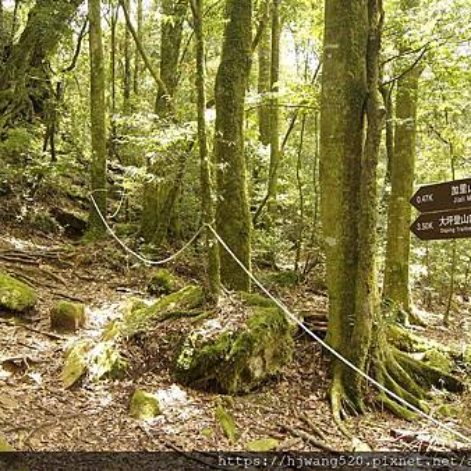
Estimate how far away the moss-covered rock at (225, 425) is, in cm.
524.6
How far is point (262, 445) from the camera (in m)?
4.934
